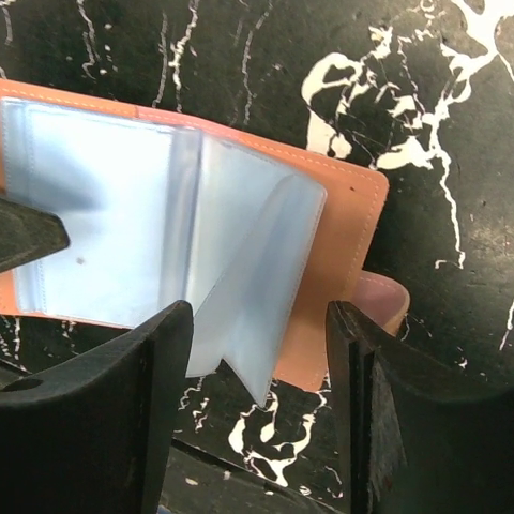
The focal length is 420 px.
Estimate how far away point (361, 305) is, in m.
0.166
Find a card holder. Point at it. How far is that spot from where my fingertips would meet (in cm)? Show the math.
Where the fingertips would meet: pixel (258, 308), depth ~ 14.9 cm
Card holder: pixel (175, 213), depth ~ 16.8 cm
Ahead = object depth - fingertip depth = 16.8 - 14.9 = 1.9 cm
Right of the fingertips ~ -3.4 cm
Down from the fingertips ~ -3.6 cm
Distance = sqrt(ahead**2 + right**2 + down**2) = sqrt(1.9**2 + (-3.4)**2 + (-3.6)**2) = 5.3 cm
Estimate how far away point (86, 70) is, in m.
0.170
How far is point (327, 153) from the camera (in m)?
0.157
